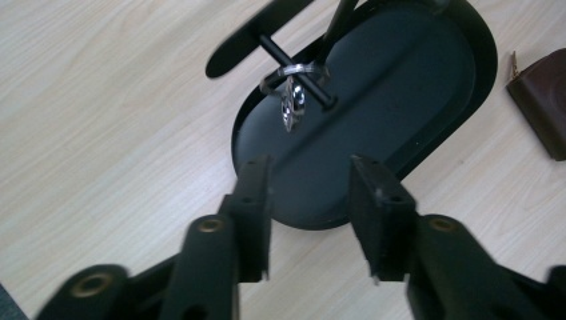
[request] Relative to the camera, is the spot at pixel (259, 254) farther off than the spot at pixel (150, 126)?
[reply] Nope.
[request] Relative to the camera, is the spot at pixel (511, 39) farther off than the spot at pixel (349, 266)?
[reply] Yep.
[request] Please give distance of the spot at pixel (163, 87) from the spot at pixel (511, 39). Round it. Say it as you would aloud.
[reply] Thirty-eight centimetres.
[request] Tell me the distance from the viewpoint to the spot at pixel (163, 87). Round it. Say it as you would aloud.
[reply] Twenty-nine centimetres.
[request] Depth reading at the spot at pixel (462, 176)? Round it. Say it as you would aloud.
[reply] Thirty centimetres.
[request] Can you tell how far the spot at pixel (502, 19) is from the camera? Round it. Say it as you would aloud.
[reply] Thirty-three centimetres.
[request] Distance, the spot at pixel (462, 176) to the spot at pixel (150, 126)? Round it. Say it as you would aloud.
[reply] Thirty-two centimetres.
